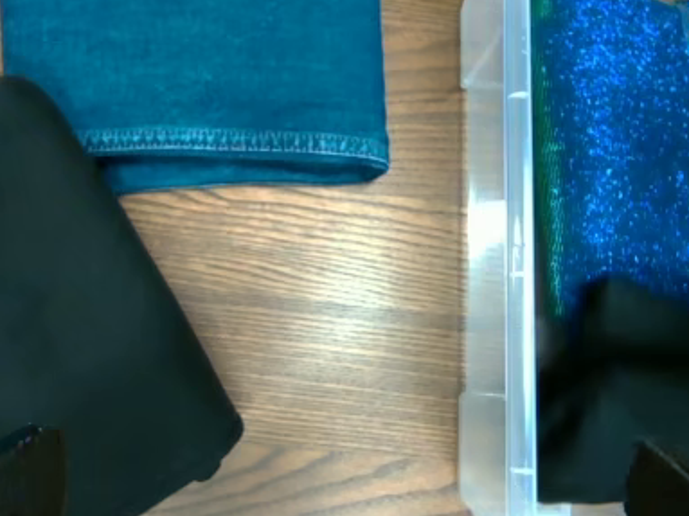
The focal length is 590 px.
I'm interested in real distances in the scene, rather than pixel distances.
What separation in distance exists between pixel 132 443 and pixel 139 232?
12.7cm

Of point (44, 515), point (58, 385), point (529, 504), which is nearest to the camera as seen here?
point (44, 515)

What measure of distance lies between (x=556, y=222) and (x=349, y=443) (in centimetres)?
18.4

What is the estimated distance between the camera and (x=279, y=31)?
1.083 feet

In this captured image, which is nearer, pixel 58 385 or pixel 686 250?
pixel 58 385

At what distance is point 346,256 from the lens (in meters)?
0.374

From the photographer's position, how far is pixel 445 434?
36.6 centimetres

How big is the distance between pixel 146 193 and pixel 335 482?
21.3 cm

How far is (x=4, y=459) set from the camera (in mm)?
79

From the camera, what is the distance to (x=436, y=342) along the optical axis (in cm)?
37.3

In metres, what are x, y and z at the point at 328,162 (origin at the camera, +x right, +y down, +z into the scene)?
(-0.009, -0.055, 0.339)

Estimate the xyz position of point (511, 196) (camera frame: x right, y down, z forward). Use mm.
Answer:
(73, -27, 256)

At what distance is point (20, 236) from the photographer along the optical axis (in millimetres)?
293

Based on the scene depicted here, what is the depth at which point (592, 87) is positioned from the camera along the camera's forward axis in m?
0.356

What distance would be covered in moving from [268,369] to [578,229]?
20.5 cm

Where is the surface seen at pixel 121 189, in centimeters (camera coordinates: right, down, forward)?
(-13.7, -4.2, 35.8)

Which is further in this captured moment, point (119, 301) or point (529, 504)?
point (119, 301)

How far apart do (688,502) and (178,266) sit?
12.65 inches

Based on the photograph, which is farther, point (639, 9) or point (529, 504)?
point (639, 9)

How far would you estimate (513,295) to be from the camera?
24.8 centimetres

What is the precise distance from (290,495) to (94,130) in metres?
0.239

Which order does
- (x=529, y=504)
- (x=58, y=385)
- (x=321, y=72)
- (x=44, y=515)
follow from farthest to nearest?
(x=321, y=72), (x=58, y=385), (x=529, y=504), (x=44, y=515)

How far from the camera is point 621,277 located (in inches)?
13.30
